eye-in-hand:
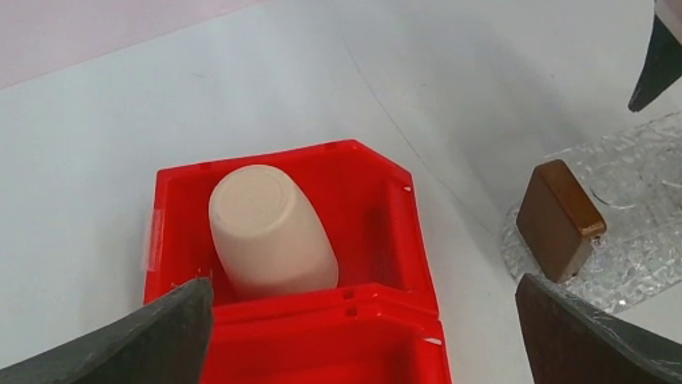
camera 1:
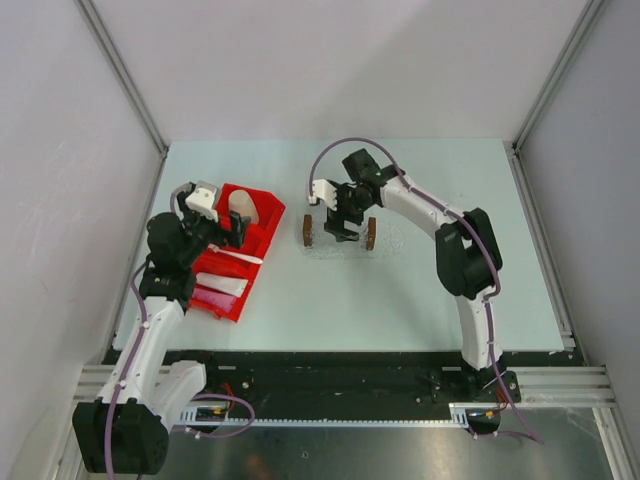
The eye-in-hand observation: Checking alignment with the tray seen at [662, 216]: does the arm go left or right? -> right
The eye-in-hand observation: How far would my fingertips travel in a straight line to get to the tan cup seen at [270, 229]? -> approx. 18.9 centimetres
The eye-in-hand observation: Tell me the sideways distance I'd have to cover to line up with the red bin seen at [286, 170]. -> left 6.1 centimetres
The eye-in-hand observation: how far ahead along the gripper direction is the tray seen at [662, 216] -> approx. 18.6 centimetres
